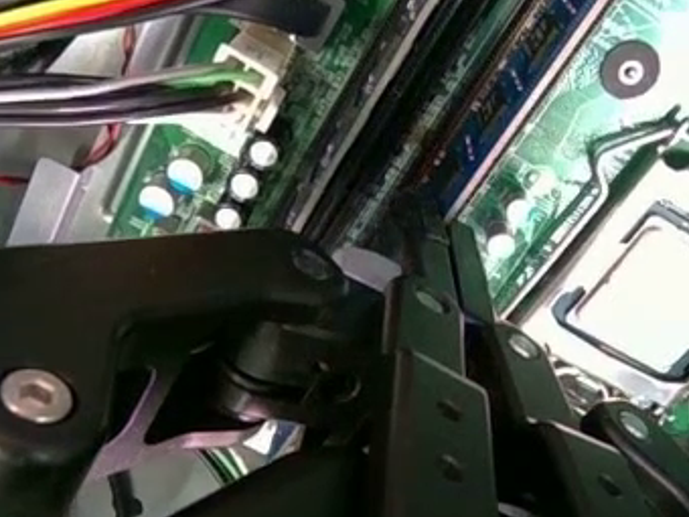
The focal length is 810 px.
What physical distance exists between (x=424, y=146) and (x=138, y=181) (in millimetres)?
68

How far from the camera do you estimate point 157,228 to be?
0.624 feet

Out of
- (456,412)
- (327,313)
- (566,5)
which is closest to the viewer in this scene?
(456,412)

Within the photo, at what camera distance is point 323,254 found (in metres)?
0.123

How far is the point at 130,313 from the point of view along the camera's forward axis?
0.297 feet

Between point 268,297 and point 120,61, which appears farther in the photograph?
point 120,61

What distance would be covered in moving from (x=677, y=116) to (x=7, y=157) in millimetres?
158

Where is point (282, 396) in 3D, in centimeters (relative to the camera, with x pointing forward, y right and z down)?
(11.3, -0.9, 1.9)

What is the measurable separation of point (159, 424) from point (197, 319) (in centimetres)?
1.7

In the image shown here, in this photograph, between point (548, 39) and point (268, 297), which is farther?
point (548, 39)

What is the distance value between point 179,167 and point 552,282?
8.8cm

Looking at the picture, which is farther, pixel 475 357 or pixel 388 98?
pixel 388 98

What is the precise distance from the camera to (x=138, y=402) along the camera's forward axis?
0.100 meters

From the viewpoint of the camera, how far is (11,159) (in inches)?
7.99

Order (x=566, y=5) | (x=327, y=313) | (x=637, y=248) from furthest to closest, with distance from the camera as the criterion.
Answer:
(x=637, y=248) > (x=566, y=5) > (x=327, y=313)

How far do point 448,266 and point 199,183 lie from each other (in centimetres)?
6.2

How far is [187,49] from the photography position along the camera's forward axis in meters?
0.172

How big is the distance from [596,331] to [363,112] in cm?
7.9

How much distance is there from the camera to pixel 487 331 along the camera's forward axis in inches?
5.26

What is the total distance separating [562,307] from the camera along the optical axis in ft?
0.611

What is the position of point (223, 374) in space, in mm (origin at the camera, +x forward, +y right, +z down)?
(112, -17, 16)

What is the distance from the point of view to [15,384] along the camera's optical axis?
0.243ft

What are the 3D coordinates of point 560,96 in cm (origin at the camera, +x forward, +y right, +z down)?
(16.7, 4.5, -3.4)
